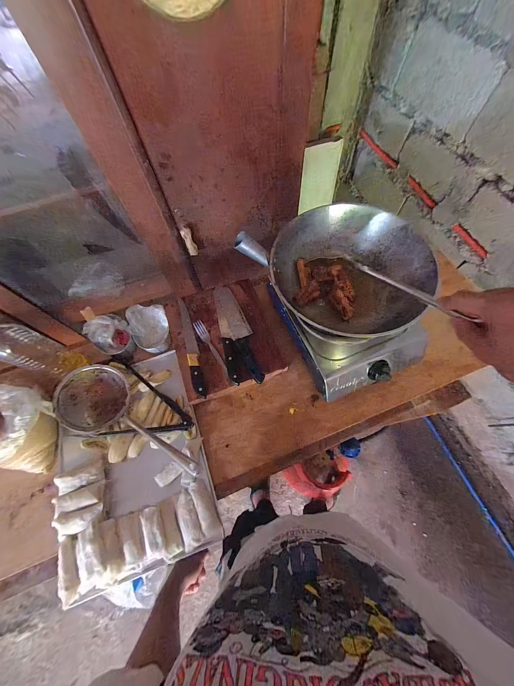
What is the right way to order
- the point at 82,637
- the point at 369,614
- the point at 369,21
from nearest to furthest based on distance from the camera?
the point at 369,614, the point at 369,21, the point at 82,637

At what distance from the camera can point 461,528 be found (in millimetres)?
1408

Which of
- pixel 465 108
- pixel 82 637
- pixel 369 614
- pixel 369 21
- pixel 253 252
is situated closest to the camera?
pixel 369 614

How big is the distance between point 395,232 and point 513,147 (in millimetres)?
634

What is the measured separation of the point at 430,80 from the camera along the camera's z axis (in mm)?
943

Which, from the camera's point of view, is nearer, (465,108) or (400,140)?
(465,108)

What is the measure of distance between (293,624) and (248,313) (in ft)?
1.837

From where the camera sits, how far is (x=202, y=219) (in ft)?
2.491

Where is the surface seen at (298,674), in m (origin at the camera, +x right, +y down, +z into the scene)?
(0.034, 0.272, 0.202)

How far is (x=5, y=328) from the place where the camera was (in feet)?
1.646

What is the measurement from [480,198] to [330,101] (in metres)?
0.899

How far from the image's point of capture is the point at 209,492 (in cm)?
54.6

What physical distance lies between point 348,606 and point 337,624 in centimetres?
2.6

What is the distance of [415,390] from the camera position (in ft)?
2.074

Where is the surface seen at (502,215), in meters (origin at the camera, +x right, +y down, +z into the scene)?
(0.862, -0.446, 0.864)

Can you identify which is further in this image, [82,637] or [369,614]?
[82,637]

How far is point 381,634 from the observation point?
232 millimetres

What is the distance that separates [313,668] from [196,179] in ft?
2.842

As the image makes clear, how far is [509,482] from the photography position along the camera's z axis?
1.277 meters

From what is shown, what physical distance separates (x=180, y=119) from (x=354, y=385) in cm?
71.8

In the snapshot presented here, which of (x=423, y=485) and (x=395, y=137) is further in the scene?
(x=423, y=485)

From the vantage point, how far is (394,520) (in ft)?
4.460

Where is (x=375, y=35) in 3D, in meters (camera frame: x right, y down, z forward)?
(0.517, -1.342, 1.074)
